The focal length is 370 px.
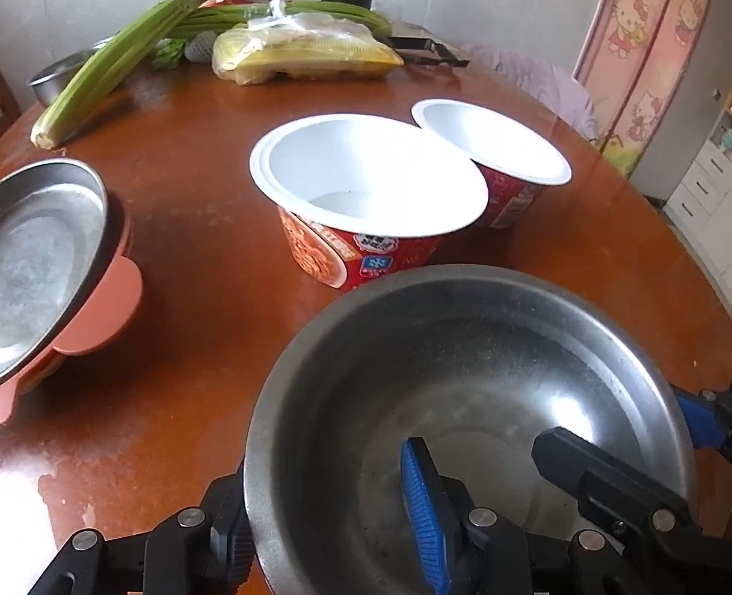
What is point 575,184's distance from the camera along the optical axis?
32.0cm

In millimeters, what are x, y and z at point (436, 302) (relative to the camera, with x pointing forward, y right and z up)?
(136, 26, -1)

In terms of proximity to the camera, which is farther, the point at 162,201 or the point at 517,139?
the point at 517,139

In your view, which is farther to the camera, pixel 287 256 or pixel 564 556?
pixel 287 256

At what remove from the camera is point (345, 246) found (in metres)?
0.149

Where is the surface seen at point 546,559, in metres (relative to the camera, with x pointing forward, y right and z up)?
(0.060, 0.042, -0.056)

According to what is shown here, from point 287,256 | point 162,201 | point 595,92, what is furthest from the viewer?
point 595,92

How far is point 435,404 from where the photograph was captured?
14.1cm

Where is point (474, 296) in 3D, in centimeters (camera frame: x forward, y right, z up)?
(13.8, 4.1, 0.1)

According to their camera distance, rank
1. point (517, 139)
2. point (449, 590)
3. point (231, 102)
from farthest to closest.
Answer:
point (231, 102)
point (517, 139)
point (449, 590)

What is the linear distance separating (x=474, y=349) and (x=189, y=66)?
0.539 metres

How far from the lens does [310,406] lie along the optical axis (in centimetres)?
10.7

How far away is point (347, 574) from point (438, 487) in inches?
1.62

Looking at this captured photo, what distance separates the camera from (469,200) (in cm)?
16.5

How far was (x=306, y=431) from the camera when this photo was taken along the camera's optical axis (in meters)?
0.104

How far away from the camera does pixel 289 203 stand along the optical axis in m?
0.135

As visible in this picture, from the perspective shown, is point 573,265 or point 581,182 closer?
point 573,265

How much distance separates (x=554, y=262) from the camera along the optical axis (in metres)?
0.228

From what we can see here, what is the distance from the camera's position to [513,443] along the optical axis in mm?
134

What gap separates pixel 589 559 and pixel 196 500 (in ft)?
0.415

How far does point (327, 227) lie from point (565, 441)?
4.36 inches

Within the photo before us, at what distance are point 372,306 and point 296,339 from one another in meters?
0.029

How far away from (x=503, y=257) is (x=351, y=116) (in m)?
0.123
